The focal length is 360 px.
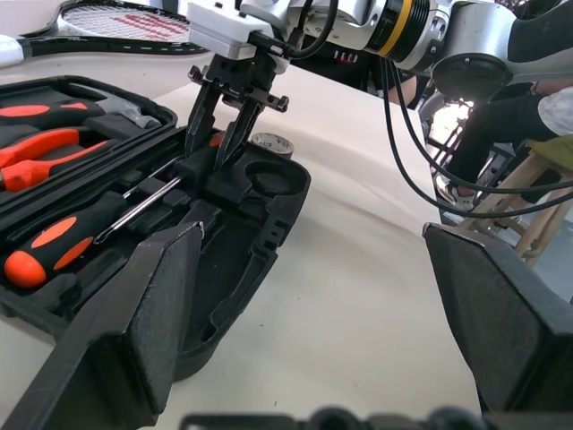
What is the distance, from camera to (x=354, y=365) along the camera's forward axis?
211mm

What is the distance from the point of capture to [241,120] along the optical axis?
0.298 meters

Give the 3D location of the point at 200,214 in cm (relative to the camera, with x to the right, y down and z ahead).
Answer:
(-6.1, -0.1, 25.3)

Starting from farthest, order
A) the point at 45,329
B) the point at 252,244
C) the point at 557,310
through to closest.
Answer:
the point at 252,244 → the point at 45,329 → the point at 557,310

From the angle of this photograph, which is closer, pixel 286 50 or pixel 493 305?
pixel 493 305

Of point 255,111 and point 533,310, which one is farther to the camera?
point 255,111

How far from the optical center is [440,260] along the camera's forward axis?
0.095 meters

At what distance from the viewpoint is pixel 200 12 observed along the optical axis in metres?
0.227

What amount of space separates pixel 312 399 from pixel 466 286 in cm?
13.8

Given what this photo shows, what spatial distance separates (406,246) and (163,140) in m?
0.237

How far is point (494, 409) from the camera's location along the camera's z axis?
70 mm

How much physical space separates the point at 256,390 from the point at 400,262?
0.176 metres

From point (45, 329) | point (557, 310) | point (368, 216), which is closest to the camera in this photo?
point (557, 310)

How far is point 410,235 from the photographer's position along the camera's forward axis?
1.148 ft

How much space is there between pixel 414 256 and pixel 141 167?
243mm

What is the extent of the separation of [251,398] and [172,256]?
131 mm

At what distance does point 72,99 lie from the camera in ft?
1.063

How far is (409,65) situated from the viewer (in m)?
0.322

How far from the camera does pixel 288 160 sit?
13.06 inches

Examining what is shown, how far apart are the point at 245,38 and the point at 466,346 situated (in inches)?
8.86

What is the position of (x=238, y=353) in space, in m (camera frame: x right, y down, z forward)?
(-0.026, 0.075, 0.195)

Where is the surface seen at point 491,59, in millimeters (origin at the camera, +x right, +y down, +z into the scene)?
(170, -130, 291)

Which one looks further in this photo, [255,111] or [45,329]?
[255,111]
